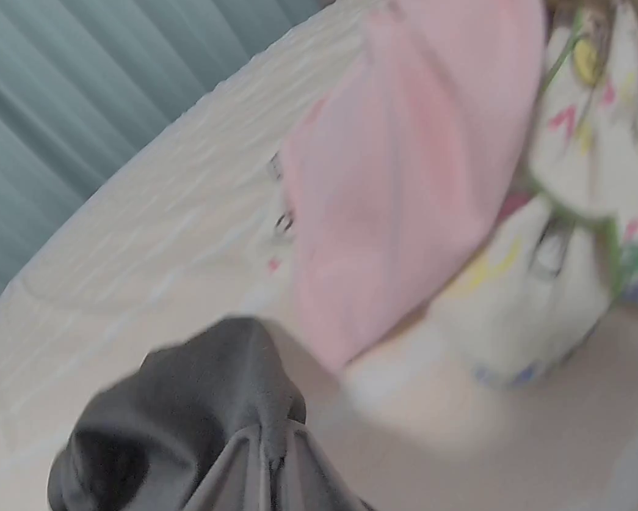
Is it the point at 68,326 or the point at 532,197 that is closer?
the point at 532,197

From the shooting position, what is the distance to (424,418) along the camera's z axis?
0.322 feet

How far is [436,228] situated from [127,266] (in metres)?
0.314

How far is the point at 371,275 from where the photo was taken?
0.107 m

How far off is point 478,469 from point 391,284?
64 millimetres

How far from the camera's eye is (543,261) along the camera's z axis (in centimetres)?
8.6

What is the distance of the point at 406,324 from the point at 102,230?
21.03 inches

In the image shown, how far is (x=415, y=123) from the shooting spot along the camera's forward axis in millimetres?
90

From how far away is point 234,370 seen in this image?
0.112 m

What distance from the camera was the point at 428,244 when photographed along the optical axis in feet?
0.309

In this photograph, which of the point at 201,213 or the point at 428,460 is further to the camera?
the point at 201,213

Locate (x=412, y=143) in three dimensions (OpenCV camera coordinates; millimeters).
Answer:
(28, -33, 92)

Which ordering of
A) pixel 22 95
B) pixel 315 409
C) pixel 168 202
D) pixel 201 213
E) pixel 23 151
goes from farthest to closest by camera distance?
pixel 23 151
pixel 22 95
pixel 168 202
pixel 201 213
pixel 315 409

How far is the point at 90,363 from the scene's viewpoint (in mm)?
214

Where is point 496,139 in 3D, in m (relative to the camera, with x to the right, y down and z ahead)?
(0.048, -0.030, 0.078)

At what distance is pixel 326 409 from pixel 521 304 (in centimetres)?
7.7

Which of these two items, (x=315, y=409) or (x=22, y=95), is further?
(x=22, y=95)

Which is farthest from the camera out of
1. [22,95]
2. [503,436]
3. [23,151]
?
[23,151]

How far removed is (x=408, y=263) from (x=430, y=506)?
0.075m

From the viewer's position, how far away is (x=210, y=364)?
114 millimetres

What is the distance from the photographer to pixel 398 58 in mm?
91

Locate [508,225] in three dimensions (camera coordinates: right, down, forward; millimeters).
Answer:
(57, -9, 90)
